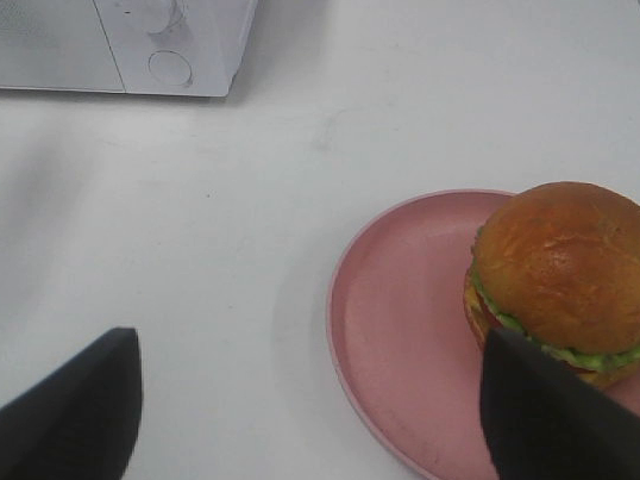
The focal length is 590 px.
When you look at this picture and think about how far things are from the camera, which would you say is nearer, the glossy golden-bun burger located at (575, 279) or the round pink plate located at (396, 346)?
the glossy golden-bun burger
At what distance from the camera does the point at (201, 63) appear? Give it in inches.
19.2 in
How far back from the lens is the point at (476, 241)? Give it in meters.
0.352 m
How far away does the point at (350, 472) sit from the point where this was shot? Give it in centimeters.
33.9 cm
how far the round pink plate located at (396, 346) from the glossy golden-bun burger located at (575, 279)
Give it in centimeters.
11.8 cm
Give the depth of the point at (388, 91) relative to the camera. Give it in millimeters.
542 mm
